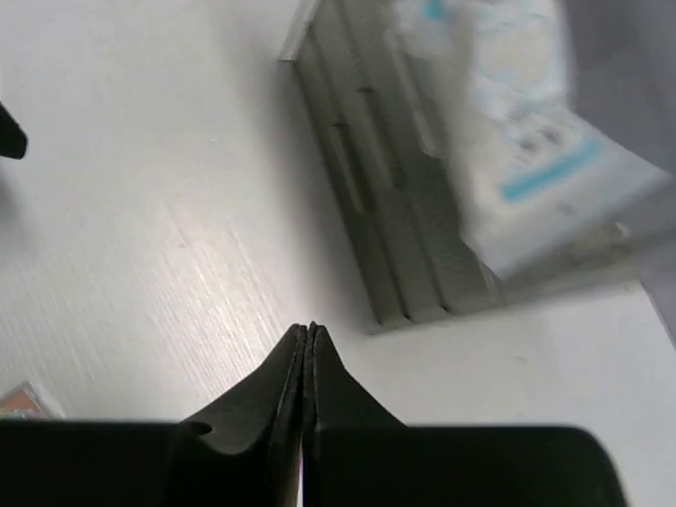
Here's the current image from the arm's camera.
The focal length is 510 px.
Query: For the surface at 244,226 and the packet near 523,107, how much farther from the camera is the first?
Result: Roughly 133 mm farther from the camera.
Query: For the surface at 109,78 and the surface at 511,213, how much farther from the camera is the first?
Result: Roughly 121 mm farther from the camera.
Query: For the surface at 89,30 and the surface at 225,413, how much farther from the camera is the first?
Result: Roughly 318 mm farther from the camera.
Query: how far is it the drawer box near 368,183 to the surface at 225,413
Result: Around 301 mm.
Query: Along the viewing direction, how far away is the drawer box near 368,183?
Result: The depth is 370 mm.
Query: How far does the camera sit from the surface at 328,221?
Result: It's roughly 427 mm from the lens.
